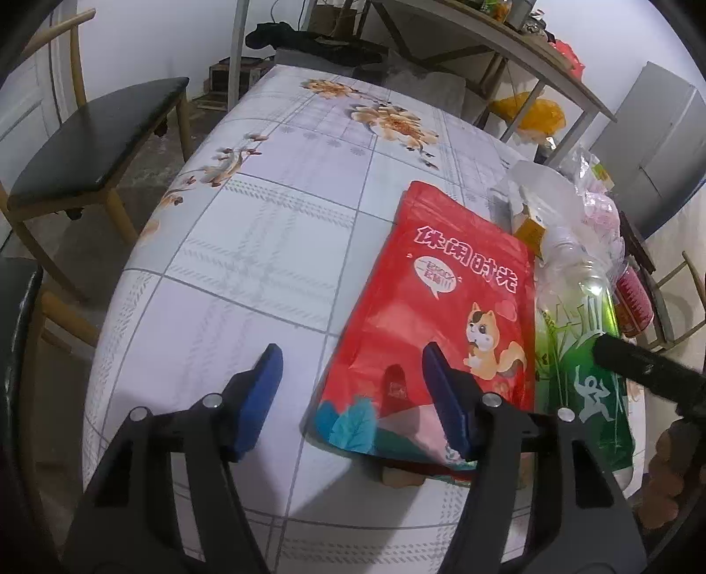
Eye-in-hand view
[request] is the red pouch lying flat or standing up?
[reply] lying flat on the table
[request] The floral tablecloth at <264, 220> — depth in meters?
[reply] 0.168 m
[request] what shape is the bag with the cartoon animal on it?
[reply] roughly rectangular
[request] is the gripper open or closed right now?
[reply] it's open
